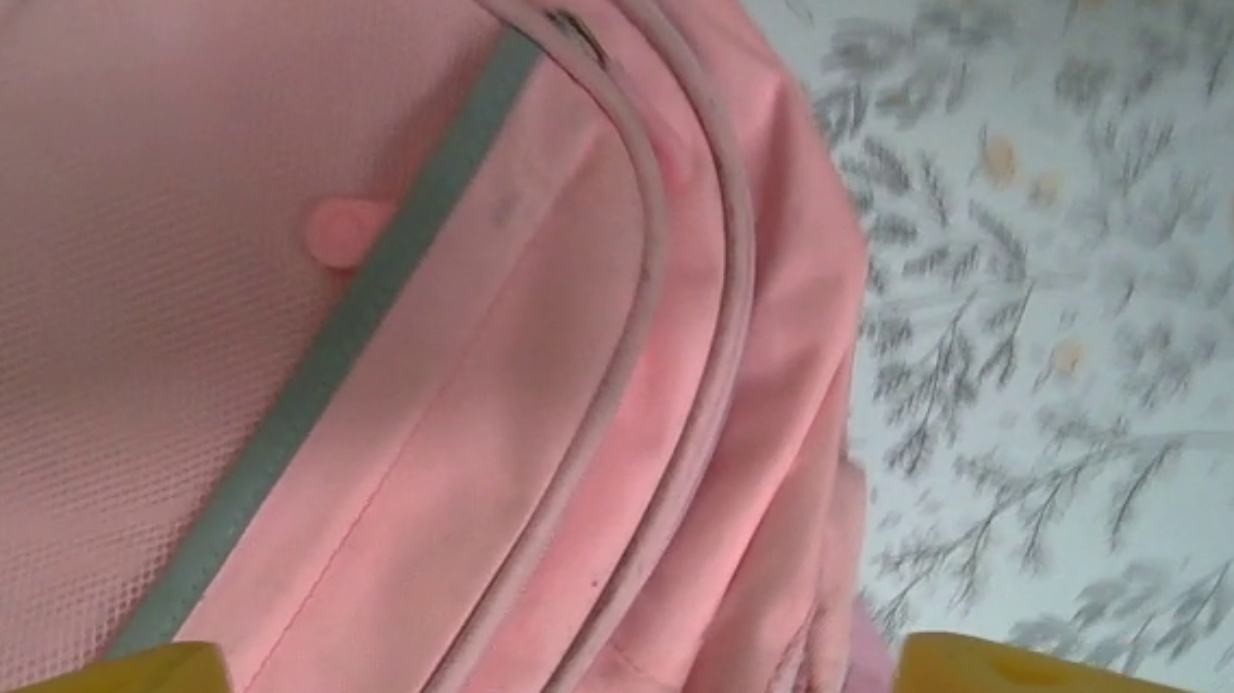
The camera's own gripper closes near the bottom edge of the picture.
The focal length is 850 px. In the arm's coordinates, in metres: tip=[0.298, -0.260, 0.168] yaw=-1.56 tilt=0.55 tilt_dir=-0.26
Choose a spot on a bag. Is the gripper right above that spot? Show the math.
Bag: at (357, 261)
Going straight down, the gripper lands at: (496, 566)
Gap right in the image ≈ -0.027 m
Gap up in the image ≈ 0.062 m
Image right, in the arm's axes = (cos(yaw), sin(yaw)) = (cos(-1.56), sin(-1.56)) = (0.011, -1.000)
Image up, in the arm's axes = (-sin(yaw), cos(yaw)) = (1.000, 0.011)
Move = gap right × image right + gap up × image up = -0.027 × (0.011, -1.000) + 0.062 × (1.000, 0.011) = (0.062, 0.028) m
Target = tip + move = (0.298, -0.260) + (0.062, 0.028) = (0.360, -0.232) m
Length of the move = √(0.062² + 0.028²) = 0.068 m
Lined up (within 0.02 m)? 0.068 ≥ 0.02, so no
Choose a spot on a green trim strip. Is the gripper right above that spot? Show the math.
Green trim strip: at (444, 179)
Going straight down, the gripper lands at: (496, 566)
Gap right in the image ≈ -0.010 m
Gap up in the image ≈ 0.077 m
Image right, in the arm's axes = (cos(yaw), sin(yaw)) = (cos(-1.56), sin(-1.56)) = (0.011, -1.000)
Image up, in the arm's axes = (-sin(yaw), cos(yaw)) = (1.000, 0.011)
Move = gap right × image right + gap up × image up = -0.010 × (0.011, -1.000) + 0.077 × (1.000, 0.011) = (0.077, 0.011) m
Target = tip + move = (0.298, -0.260) + (0.077, 0.011) = (0.375, -0.249) m
Length of the move = √(0.077² + 0.011²) = 0.078 m
Lined up (within 0.02 m)? 0.078 ≥ 0.02, so no
